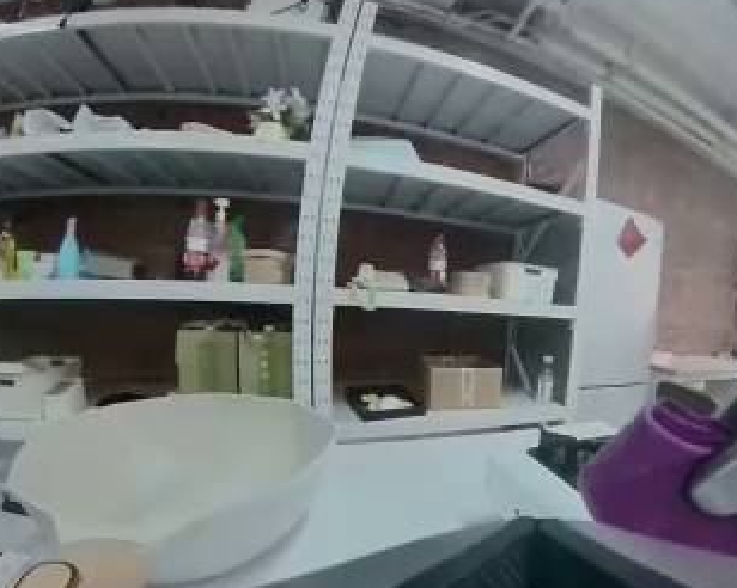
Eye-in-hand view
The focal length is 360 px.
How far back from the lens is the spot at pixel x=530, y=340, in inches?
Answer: Approx. 64.1 in.
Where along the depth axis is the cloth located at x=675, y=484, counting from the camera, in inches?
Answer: Approx. 4.1 in.
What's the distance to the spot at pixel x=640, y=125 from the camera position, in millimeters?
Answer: Approx. 2088 mm.
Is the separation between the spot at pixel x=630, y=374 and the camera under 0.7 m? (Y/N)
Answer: N.
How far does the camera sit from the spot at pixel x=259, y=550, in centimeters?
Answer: Approx. 26.6 cm.
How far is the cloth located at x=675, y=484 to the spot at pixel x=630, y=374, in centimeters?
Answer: Approx. 166.5 cm.
